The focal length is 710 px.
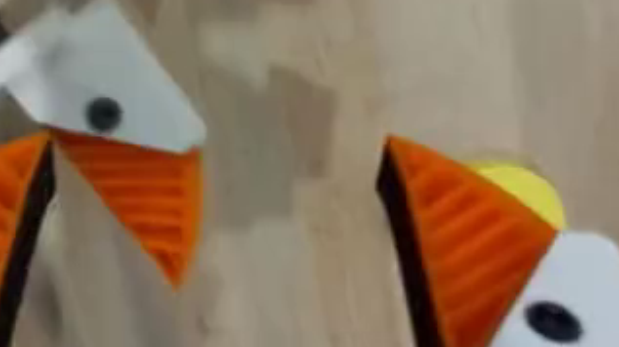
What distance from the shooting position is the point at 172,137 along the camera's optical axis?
8.35 inches

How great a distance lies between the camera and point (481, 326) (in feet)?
0.453

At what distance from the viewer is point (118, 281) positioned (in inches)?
16.12

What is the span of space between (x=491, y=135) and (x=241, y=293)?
176mm

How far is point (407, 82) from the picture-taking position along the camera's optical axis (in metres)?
0.421

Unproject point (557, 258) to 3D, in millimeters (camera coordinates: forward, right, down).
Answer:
(147, 46, 16)

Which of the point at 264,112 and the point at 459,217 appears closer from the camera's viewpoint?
the point at 459,217

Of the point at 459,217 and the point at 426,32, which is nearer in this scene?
the point at 459,217

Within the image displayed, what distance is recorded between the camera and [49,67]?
19.4 cm

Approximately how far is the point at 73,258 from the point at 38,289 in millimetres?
28

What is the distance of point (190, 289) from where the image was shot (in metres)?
0.423

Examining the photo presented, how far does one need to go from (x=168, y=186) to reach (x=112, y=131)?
0.029m

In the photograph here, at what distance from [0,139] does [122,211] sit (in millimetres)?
179

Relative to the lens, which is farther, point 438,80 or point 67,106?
point 438,80

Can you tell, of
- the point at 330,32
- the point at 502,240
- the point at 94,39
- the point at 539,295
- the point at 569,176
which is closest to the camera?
the point at 539,295

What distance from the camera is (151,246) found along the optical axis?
0.232 metres

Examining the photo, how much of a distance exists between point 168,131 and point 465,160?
26.9 centimetres

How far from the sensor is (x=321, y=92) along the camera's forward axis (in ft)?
1.342

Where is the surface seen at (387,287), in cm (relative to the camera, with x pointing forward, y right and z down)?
(45.7, 4.6, 7.0)

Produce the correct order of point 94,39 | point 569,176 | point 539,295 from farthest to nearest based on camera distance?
point 569,176 → point 94,39 → point 539,295

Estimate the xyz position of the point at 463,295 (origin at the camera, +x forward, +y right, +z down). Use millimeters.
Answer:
(145, 29, 23)

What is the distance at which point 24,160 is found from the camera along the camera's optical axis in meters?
0.164

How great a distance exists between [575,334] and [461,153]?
1.037 feet
